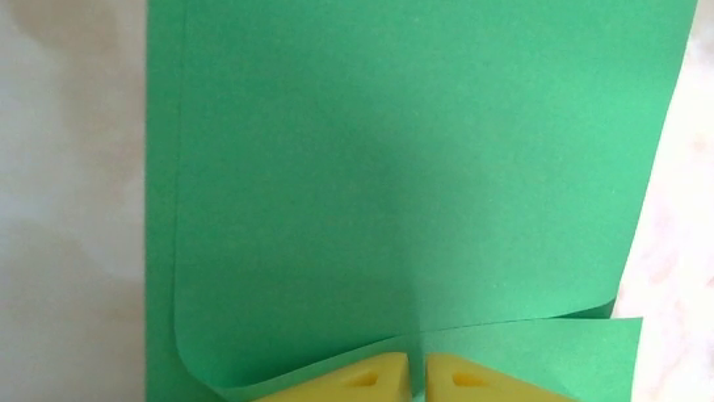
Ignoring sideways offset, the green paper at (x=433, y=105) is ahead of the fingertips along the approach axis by 0.9 cm.
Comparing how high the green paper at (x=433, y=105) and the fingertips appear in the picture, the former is higher.
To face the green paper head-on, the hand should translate 0.3 cm right and 4.8 cm up.
